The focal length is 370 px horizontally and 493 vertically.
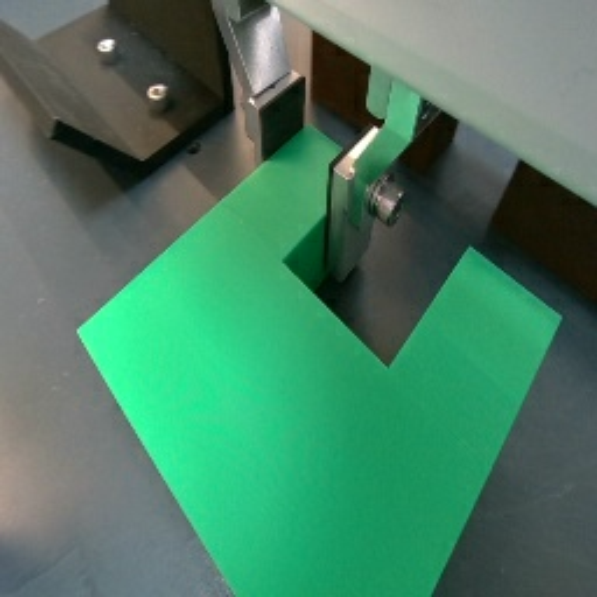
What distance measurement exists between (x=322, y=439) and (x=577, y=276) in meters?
0.12

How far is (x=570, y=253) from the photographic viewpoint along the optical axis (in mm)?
141

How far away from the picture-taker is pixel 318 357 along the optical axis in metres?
0.10

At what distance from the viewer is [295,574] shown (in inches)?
3.20

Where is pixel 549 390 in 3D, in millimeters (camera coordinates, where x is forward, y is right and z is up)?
(127, 91, -24)

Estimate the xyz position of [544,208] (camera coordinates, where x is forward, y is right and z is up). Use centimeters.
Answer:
(14.0, 9.8, 2.6)

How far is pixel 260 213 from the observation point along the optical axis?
0.13 metres

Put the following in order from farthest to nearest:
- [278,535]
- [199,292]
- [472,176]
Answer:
[472,176] → [199,292] → [278,535]

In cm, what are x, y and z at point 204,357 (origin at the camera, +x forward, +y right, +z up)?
(10.5, -2.5, -1.3)

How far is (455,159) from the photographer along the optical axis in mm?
179

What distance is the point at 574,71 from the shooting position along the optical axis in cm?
5.4

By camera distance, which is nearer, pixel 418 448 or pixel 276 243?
pixel 418 448

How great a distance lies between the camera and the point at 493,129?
6.7 centimetres

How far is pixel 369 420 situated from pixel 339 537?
2.3 centimetres

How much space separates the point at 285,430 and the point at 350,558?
27 mm

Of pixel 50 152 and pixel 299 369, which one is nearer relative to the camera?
pixel 299 369

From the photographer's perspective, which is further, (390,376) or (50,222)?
(50,222)

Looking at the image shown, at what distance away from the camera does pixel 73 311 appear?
14.3 cm

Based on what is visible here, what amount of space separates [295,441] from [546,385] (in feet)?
0.31

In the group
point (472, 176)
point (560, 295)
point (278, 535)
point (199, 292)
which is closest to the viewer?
point (278, 535)

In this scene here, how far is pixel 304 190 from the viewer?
134 millimetres

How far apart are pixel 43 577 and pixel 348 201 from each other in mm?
124

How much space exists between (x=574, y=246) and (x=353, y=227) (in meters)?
0.09
